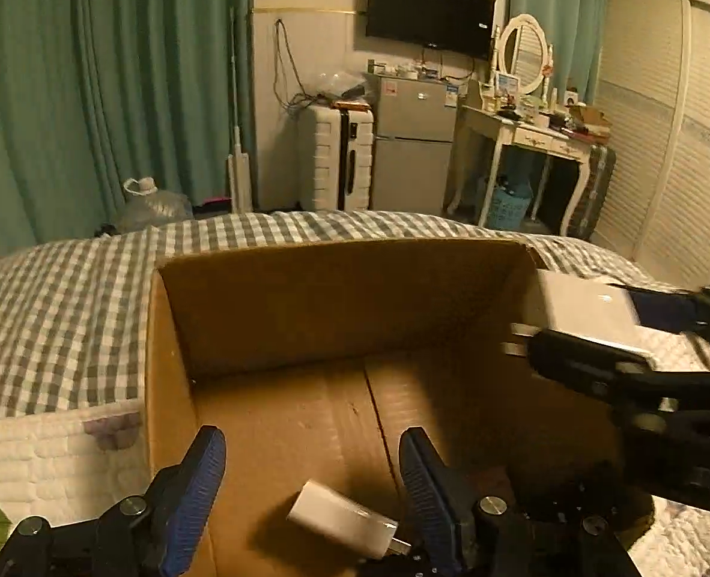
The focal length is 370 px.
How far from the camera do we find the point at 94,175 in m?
1.562

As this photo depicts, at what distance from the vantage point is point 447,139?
5.531 ft

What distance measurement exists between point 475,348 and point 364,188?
4.997 feet

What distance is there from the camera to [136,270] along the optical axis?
0.309 metres

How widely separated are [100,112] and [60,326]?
6.124 ft

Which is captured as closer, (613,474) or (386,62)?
(613,474)

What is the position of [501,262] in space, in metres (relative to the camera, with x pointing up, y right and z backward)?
(0.018, 0.093, -0.222)

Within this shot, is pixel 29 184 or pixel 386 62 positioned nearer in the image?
pixel 29 184

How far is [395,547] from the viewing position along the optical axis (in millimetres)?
159

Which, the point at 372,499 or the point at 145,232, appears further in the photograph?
the point at 145,232

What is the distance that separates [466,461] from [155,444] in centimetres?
19.9

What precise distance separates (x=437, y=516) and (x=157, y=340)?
0.117 metres

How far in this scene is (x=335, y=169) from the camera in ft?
5.244

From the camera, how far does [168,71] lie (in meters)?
1.496

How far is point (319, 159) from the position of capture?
154.9 centimetres

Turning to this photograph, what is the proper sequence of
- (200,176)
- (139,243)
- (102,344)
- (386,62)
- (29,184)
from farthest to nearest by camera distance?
(200,176) → (386,62) → (29,184) → (139,243) → (102,344)

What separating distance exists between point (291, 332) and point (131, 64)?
1998mm

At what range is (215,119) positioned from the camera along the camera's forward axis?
1732mm

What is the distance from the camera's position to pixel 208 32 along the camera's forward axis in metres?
1.448

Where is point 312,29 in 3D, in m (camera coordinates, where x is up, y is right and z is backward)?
(1.330, -0.162, -1.533)

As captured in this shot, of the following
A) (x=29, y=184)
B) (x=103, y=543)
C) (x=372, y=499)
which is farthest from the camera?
(x=29, y=184)

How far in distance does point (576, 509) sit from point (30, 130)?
68.18 inches

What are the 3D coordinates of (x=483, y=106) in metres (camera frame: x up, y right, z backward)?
(0.976, 0.697, -1.712)
